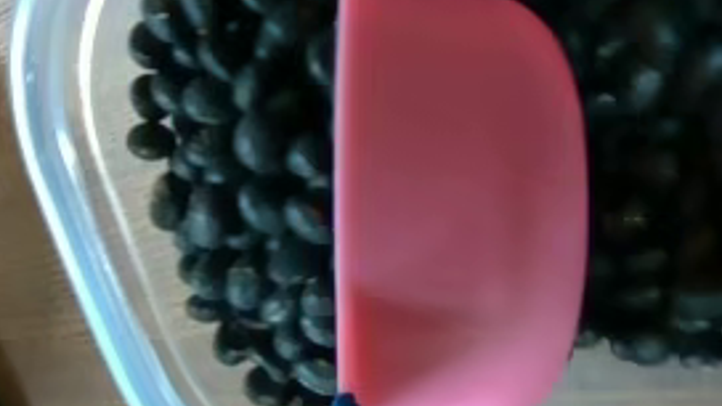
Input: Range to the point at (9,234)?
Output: Around 11.6 in.
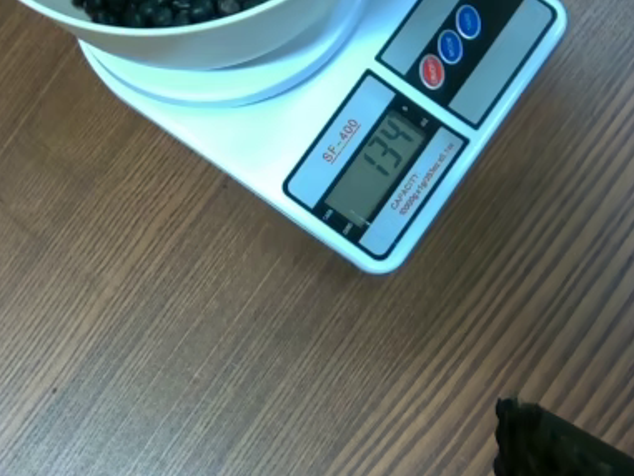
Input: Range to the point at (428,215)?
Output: Around 9.6 in.
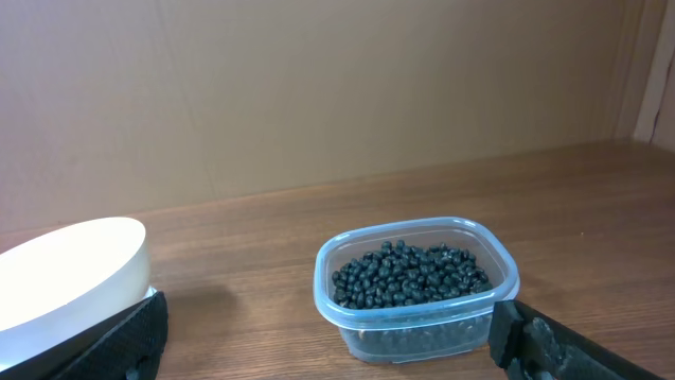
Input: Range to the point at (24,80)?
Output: Around 21.3 in.
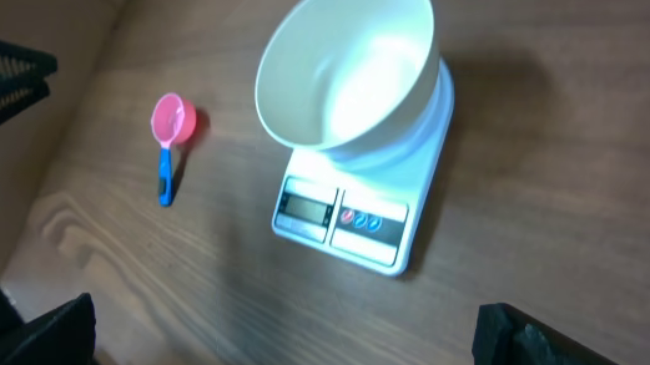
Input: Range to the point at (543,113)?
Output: Around 13.2 in.
